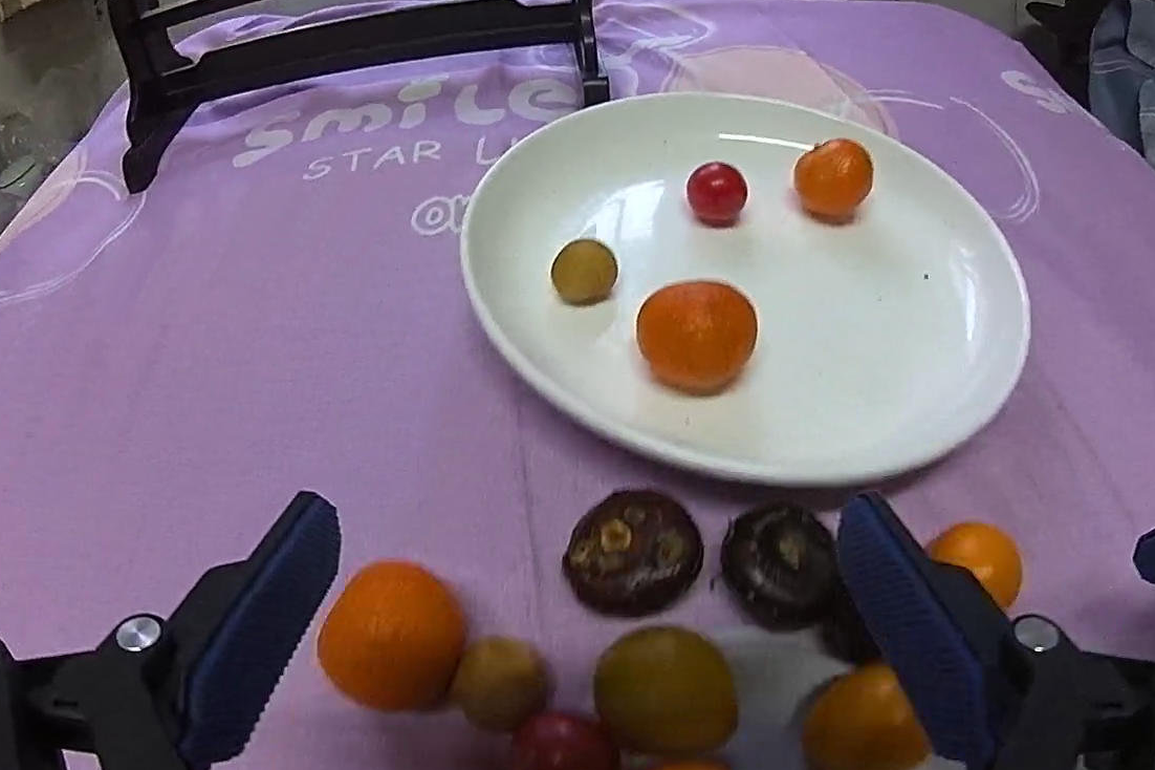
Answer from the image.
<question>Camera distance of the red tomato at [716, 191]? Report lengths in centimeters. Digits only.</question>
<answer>29.9</answer>
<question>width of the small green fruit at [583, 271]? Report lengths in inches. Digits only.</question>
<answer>1.1</answer>
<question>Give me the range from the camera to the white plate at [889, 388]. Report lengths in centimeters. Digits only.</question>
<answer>24.1</answer>
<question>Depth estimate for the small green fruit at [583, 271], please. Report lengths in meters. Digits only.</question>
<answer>0.263</answer>
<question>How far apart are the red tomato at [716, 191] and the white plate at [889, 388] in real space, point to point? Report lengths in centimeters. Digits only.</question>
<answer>12.3</answer>
